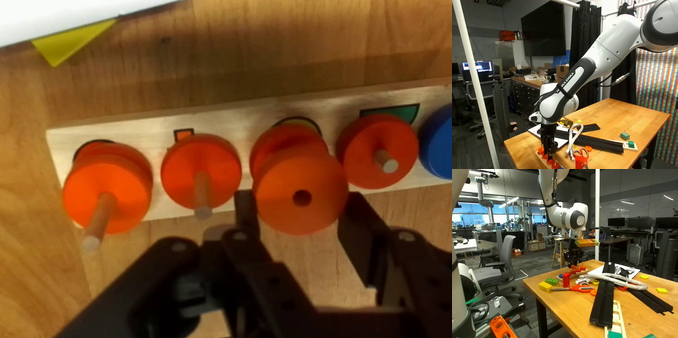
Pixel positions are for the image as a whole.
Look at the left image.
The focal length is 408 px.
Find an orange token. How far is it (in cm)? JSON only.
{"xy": [282, 200], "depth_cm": 15.9}
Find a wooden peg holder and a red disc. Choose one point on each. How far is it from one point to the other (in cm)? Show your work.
Wooden peg holder: pixel (232, 120), depth: about 18.1 cm
Red disc: pixel (365, 147), depth: about 18.0 cm
Difference across the image: about 6.0 cm
Depth difference = 18.1 - 18.0 = 0.1 cm
Total distance = sqrt(difference across the image^2 + depth difference^2) = sqrt(6.0^2 + 0.1^2) = 6.0 cm
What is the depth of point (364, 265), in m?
0.14
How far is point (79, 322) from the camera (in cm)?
8.9
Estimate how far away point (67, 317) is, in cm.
24.2
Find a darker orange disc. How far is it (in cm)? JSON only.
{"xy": [274, 143], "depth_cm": 17.4}
